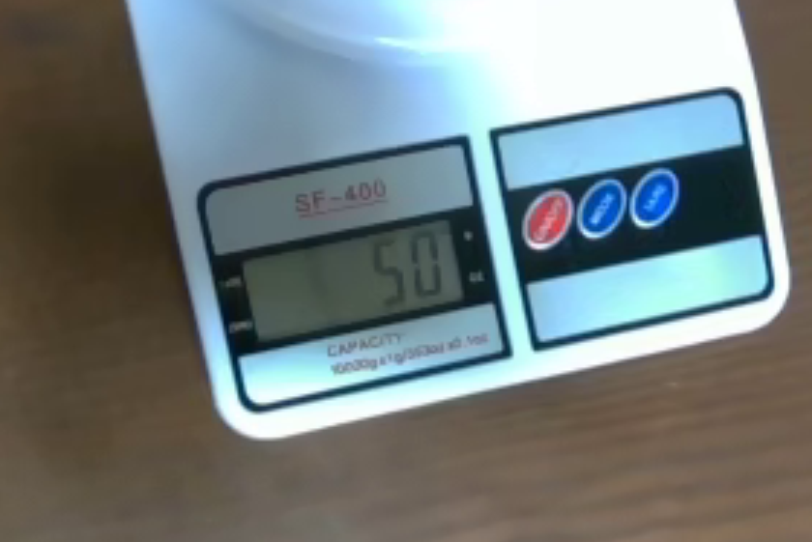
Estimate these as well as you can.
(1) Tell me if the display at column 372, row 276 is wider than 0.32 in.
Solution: Yes.
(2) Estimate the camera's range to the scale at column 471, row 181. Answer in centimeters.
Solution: 22.9 cm.
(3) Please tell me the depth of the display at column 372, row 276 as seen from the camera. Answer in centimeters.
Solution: 22.6 cm.
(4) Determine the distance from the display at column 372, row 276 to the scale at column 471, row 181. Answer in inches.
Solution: 1.3 in.
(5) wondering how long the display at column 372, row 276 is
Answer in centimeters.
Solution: 5.0 cm.
